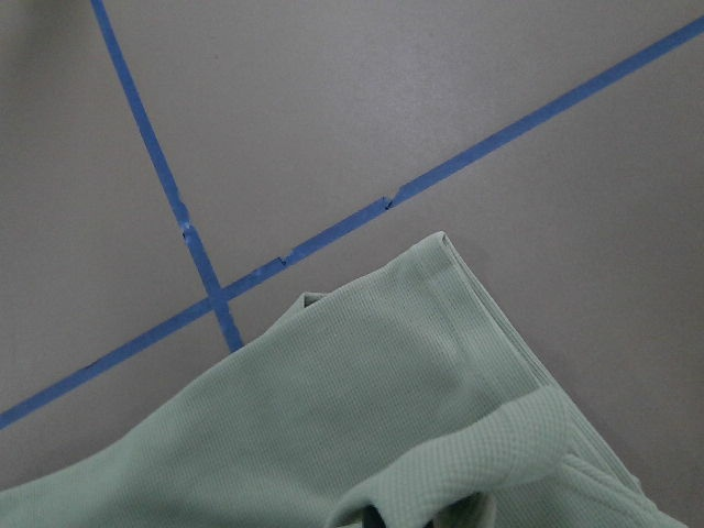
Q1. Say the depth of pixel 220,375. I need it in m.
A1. 0.297 metres.

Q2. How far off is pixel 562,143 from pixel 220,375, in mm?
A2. 250 millimetres.

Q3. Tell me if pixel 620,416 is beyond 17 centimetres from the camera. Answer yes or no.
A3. Yes.

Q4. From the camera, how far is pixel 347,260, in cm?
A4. 31.6 centimetres.

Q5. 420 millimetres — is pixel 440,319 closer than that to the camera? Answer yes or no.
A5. Yes.

